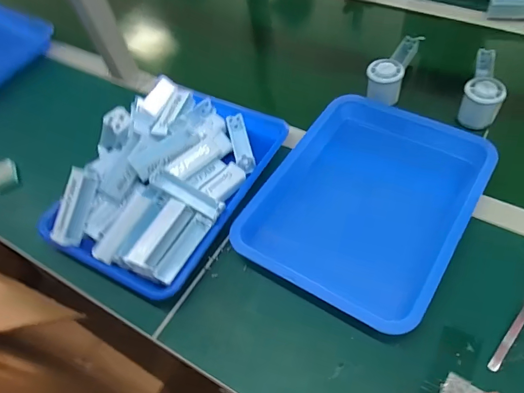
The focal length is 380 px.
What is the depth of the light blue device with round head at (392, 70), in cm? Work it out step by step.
Endpoints: (406, 35), (377, 101)
Actual size ≈ 12.3 cm
Apparent size = √((406 - 377)² + (101 - 35)²) = 72 px
Depth = focal length × actual size / apparent size = 380 × 12.3 / 72 = 64.9 cm
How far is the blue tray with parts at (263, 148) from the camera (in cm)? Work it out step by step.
Endpoints: (220, 98), (95, 271)
Actual size ≈ 30.7 cm
Apparent size = √((220 - 95)² + (271 - 98)²) = 213 px
Depth = focal length × actual size / apparent size = 380 × 30.7 / 213 = 54.8 cm
